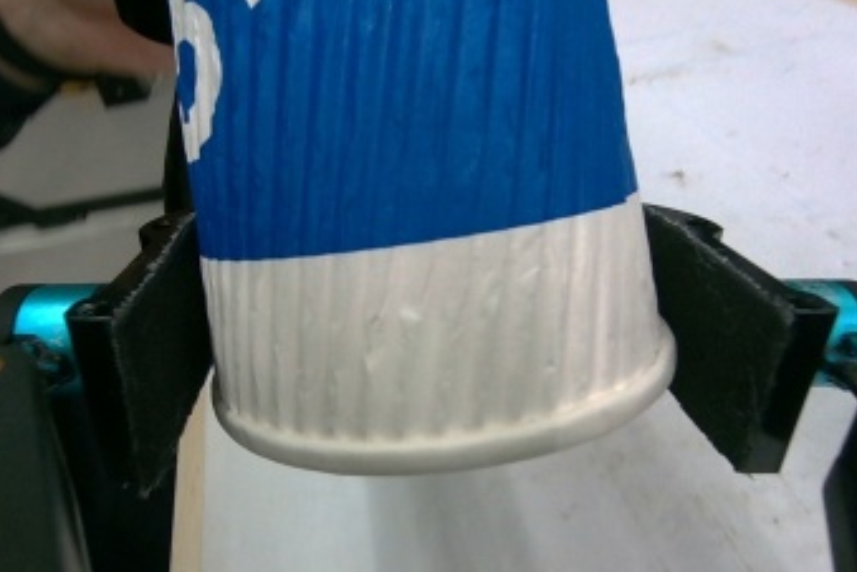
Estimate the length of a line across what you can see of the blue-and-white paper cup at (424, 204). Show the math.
True span ≈ 6.2 cm
Opposite edges: (200, 231), (635, 180)
Span in pixels = √((635 − 200)² + (231 − 180)²) = 438 px
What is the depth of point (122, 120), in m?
2.030
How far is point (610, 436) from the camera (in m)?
0.195
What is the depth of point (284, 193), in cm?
7.1
